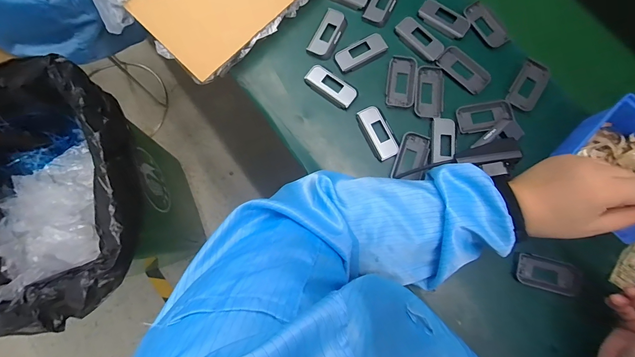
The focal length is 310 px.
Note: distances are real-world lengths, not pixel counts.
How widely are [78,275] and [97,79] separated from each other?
936 millimetres

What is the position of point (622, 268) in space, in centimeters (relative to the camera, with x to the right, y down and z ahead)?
(37.4, 11.1, 37.6)

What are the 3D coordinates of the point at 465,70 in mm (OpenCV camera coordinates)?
(210, -152, 434)

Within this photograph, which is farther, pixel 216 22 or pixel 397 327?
pixel 216 22

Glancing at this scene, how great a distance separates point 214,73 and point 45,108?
53.9cm

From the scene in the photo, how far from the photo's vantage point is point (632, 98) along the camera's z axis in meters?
0.354

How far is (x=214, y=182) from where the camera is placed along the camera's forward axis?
114.1cm

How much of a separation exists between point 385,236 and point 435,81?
0.244m

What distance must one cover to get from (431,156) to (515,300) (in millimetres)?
206

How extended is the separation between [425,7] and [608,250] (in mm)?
399

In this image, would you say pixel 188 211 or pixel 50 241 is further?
pixel 188 211

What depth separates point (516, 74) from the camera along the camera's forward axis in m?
0.428

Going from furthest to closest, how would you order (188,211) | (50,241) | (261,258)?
1. (188,211)
2. (50,241)
3. (261,258)

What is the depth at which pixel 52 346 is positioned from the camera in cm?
98.6

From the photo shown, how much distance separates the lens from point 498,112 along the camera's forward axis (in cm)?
42.3

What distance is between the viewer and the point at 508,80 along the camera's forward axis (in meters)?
0.425

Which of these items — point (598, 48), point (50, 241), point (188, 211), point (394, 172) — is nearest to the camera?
point (394, 172)

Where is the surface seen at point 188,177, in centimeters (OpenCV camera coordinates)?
(-47.6, -0.5, 113.1)

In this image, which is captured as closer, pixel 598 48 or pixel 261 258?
pixel 261 258

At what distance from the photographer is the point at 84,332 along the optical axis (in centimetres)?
102.1

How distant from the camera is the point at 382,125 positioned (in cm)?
41.9

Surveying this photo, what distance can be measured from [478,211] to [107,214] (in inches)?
22.48

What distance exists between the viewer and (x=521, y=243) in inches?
15.15
